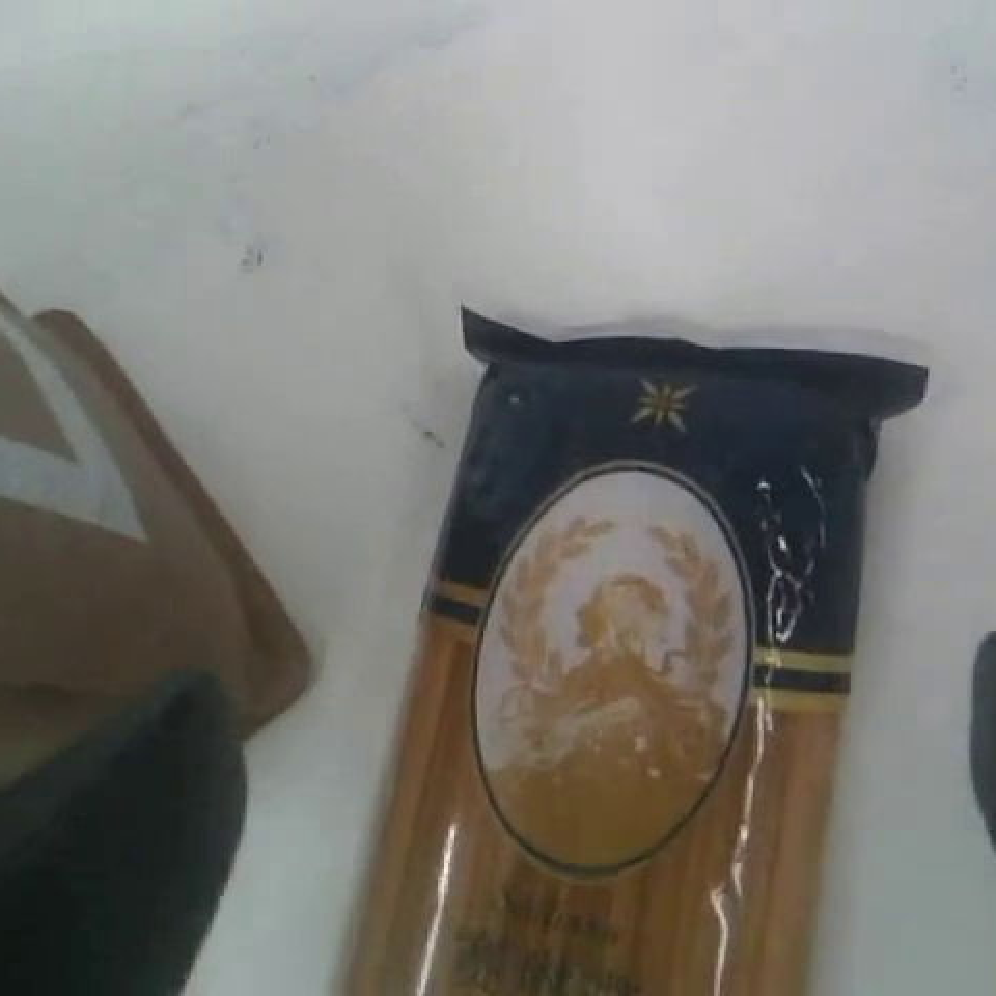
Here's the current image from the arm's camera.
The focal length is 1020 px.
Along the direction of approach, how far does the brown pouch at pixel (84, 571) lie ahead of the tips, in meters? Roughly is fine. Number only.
0.05
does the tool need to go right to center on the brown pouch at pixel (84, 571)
No
